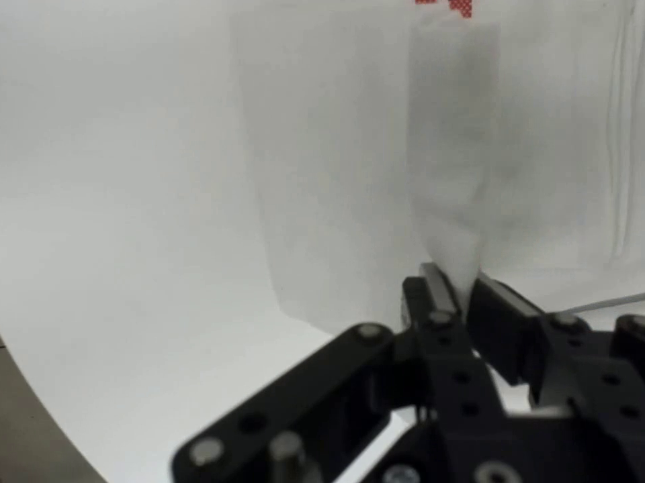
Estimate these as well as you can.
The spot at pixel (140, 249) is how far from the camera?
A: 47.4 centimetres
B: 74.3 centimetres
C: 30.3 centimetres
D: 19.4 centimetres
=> C
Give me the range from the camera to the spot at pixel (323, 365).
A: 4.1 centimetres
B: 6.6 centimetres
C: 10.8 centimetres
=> C
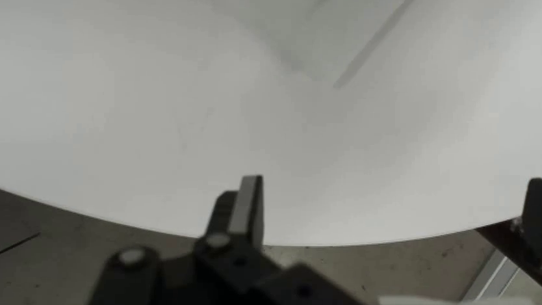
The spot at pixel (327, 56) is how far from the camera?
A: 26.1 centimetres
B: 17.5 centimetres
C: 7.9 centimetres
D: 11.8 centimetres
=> A
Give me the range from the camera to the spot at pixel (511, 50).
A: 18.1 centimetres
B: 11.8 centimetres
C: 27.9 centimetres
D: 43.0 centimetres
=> C
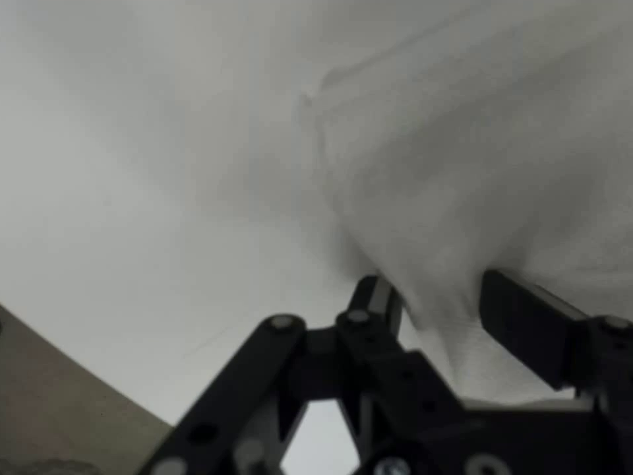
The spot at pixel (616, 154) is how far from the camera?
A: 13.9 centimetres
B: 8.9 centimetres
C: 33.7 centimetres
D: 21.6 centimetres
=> A
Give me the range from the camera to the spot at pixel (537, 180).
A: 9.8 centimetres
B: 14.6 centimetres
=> B
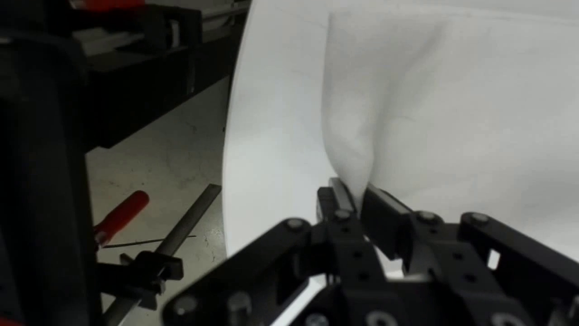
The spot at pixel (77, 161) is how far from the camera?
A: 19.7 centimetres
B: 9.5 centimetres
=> A
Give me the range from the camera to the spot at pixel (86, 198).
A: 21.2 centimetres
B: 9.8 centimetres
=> A
